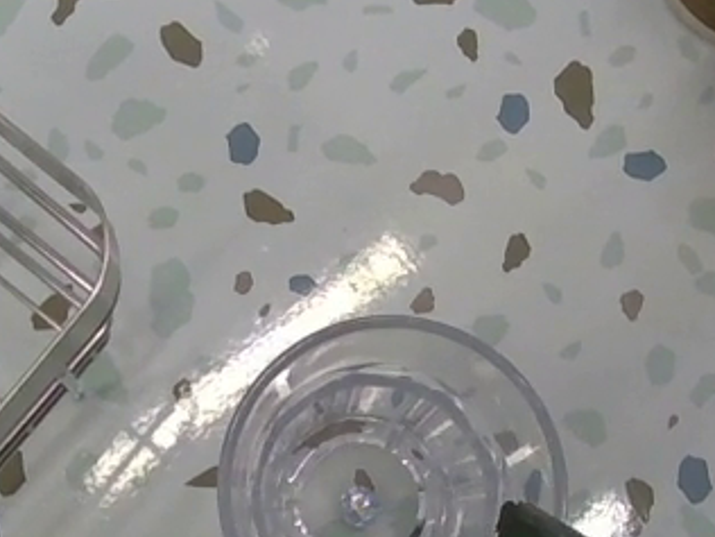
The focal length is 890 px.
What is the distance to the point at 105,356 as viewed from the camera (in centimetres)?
29.6

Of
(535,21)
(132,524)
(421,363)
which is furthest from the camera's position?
(535,21)

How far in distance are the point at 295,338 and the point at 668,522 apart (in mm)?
141

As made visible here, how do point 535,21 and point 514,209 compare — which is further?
point 535,21

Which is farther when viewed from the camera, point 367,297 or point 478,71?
point 478,71

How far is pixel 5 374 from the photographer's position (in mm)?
291

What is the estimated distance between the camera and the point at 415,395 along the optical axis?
29.8 cm

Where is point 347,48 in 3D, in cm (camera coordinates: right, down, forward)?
(-0.4, -8.0, 34.0)

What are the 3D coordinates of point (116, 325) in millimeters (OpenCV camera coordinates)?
(-83, 20, 300)

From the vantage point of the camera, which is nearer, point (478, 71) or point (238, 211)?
point (238, 211)

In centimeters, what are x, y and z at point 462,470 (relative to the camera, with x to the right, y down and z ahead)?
(3.5, 6.8, 29.4)

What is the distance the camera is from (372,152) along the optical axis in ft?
1.075

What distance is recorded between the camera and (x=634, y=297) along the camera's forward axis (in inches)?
12.60

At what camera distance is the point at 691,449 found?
30.5 cm

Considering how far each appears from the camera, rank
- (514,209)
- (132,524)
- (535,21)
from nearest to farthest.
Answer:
(132,524) < (514,209) < (535,21)

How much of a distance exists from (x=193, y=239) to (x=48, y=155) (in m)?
0.058

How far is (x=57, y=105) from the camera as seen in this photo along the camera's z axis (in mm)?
322

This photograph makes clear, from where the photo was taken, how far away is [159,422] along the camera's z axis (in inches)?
11.45

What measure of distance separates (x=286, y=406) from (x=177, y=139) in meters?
0.106

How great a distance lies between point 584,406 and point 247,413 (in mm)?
116

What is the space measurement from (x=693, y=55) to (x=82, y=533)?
0.927 feet

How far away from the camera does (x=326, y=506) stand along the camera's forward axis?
11.30 inches

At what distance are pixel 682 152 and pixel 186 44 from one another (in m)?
0.187
